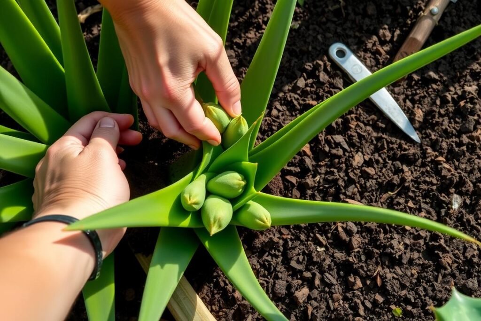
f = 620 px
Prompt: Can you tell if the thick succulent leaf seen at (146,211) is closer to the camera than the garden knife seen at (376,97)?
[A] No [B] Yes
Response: B

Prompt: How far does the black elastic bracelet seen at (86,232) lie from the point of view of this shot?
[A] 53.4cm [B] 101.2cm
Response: A

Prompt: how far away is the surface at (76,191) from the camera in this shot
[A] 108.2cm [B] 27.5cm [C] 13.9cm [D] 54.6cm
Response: D

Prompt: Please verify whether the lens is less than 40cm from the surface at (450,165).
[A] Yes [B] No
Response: B

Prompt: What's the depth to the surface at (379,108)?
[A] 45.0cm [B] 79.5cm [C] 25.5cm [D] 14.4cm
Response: B

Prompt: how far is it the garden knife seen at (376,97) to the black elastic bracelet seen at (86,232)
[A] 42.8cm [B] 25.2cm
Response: A

